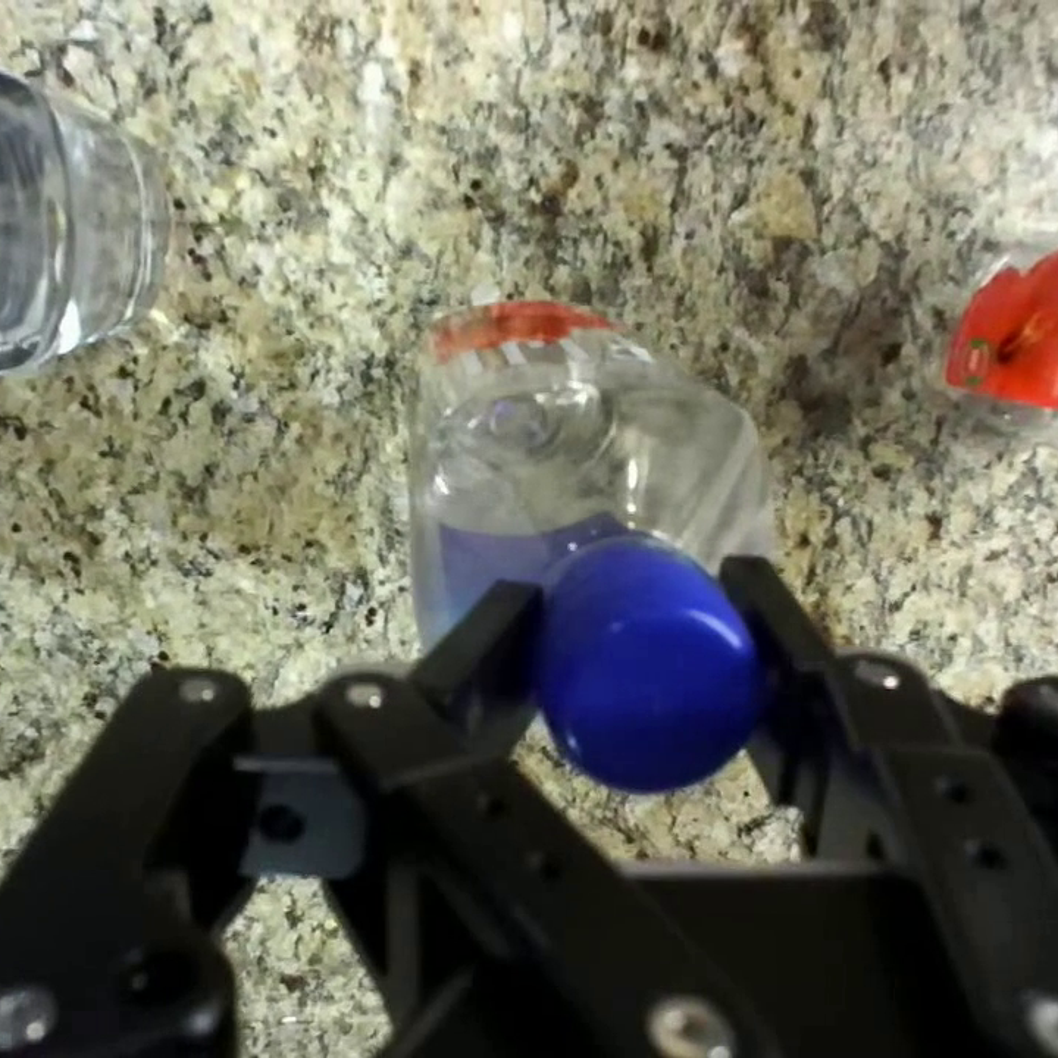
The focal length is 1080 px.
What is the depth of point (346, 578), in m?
0.375
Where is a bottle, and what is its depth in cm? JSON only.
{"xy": [591, 479], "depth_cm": 19.0}
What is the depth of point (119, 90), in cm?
33.1
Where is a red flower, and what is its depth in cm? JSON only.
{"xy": [1029, 321], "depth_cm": 31.3}
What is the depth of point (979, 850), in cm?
8.9
